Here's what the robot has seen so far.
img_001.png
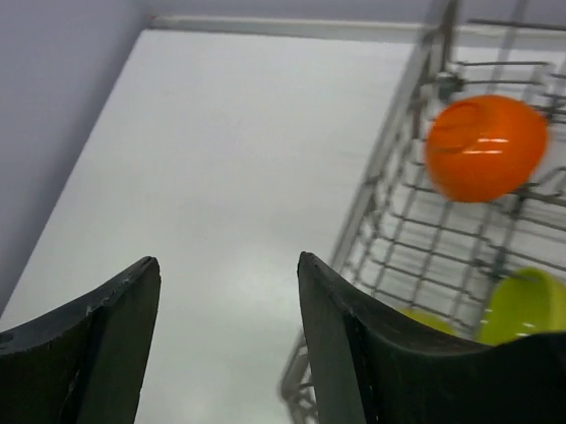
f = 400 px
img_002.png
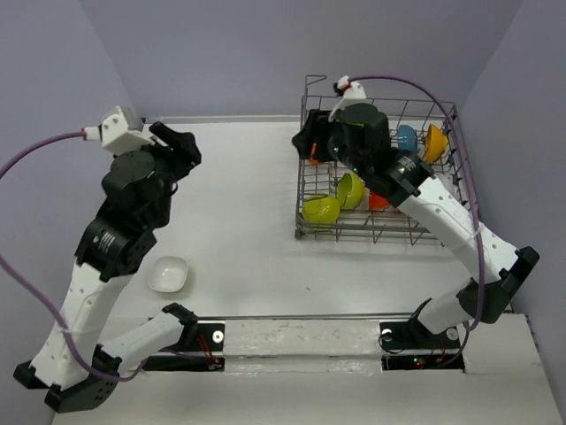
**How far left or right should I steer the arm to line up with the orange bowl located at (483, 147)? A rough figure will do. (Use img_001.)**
22 cm right.

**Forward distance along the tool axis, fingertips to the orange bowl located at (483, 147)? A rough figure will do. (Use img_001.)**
19 cm.

